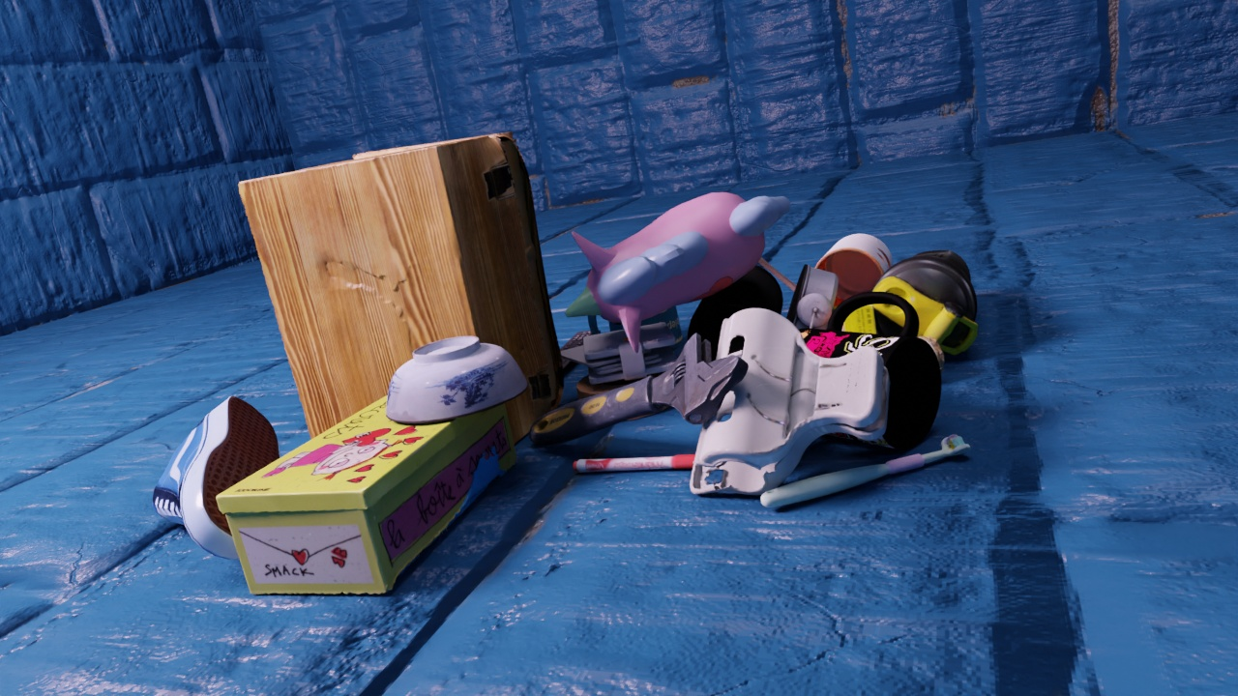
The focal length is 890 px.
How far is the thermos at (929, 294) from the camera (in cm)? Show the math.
Edges: (893, 264), (974, 341)
Physical span parallel to the image plane ≈ 11.1 cm
Span in the image = √((974 − 893)² + (341 − 264)²) = 112 px
Distance = focal length × physical span / span in the image = 890 × 11.1 / 112 = 88.2 cm
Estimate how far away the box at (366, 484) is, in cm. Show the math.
Edges: (243, 573), (508, 417)
Physical span parallel to the image plane ≈ 23.4 cm
Span in the image = √((508 − 243)² + (573 − 417)²) = 308 px
Distance = focal length × physical span / span in the image = 890 × 23.4 / 308 = 67.6 cm
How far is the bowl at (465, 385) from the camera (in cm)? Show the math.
Edges: (385, 413), (524, 375)
Physical span parallel to the image plane ≈ 11.5 cm
Span in the image = √((524 − 385)² + (413 − 375)²) = 144 px
Distance = focal length × physical span / span in the image = 890 × 11.5 / 144 = 71.1 cm
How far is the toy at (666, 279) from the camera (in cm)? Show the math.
Edges: (590, 266), (789, 207)
Physical span parallel to the image plane ≈ 19.6 cm
Span in the image = √((789 − 590)² + (266 − 207)²) = 208 px
Distance = focal length × physical span / span in the image = 890 × 19.6 / 208 = 83.9 cm
